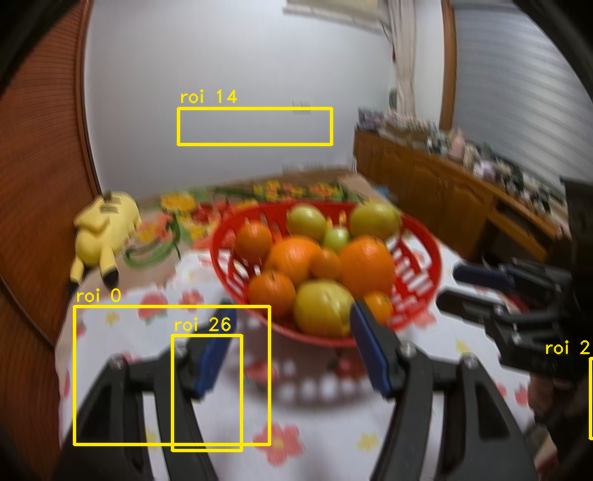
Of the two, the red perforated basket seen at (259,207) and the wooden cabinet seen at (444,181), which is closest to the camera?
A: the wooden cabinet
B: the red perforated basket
B
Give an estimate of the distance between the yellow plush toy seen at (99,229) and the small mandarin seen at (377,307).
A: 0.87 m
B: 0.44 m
A
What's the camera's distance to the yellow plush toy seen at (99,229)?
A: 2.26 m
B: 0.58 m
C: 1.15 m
B
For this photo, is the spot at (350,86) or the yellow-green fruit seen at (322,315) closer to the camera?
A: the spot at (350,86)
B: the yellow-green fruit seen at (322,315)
B
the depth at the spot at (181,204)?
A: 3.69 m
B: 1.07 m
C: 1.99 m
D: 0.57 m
B
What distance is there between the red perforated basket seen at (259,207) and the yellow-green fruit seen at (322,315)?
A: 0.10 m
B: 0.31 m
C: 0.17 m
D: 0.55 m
C
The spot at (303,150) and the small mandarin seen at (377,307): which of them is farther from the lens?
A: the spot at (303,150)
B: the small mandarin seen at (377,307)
A
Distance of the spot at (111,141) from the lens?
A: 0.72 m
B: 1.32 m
B
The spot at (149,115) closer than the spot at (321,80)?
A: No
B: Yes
B
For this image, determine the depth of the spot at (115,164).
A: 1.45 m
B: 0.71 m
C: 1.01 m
A
